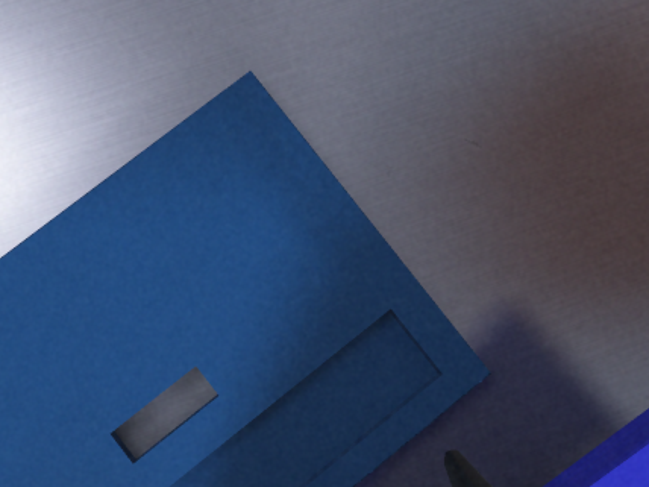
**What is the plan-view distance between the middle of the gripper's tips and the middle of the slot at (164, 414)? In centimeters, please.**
1.2 cm

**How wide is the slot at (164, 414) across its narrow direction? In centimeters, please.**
1.0 cm

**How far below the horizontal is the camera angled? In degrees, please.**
80°

